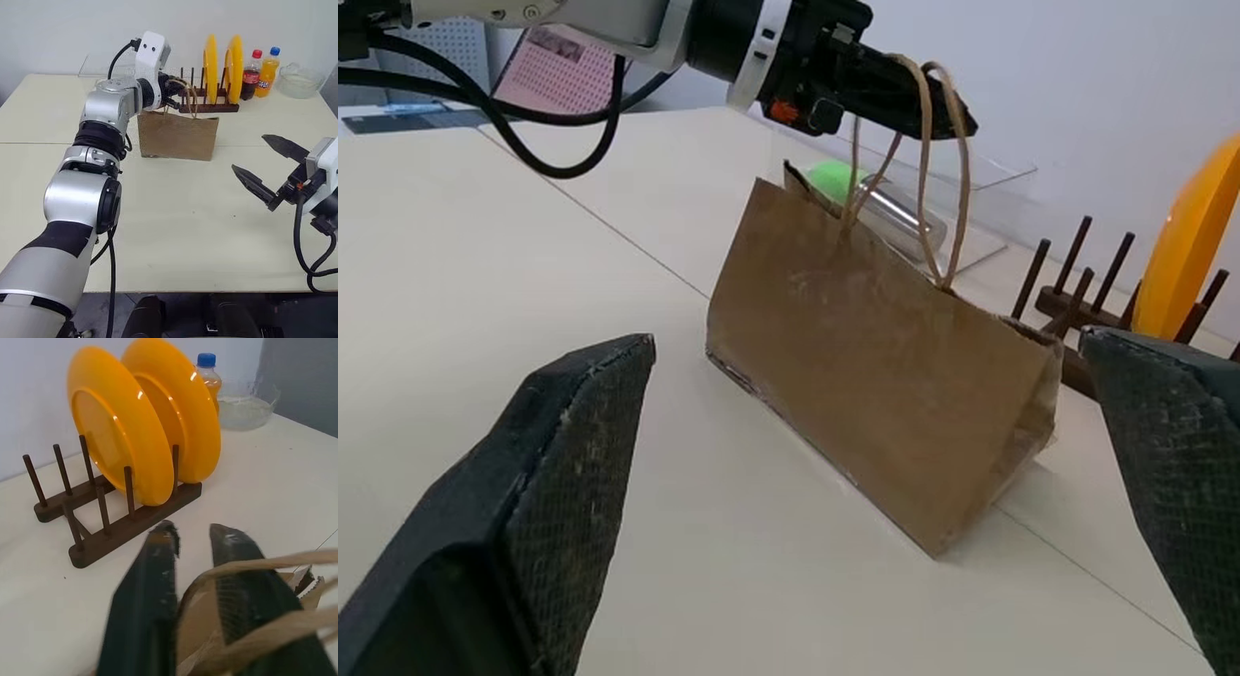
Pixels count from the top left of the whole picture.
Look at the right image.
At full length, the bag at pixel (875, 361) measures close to 19.8 centimeters.
